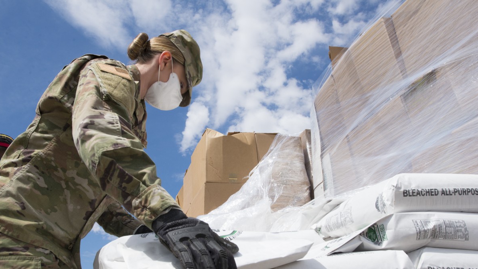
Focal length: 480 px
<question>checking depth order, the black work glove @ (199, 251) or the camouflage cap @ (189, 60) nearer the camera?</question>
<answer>black work glove</answer>
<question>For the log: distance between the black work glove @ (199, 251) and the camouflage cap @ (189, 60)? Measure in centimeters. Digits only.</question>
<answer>71.5</answer>
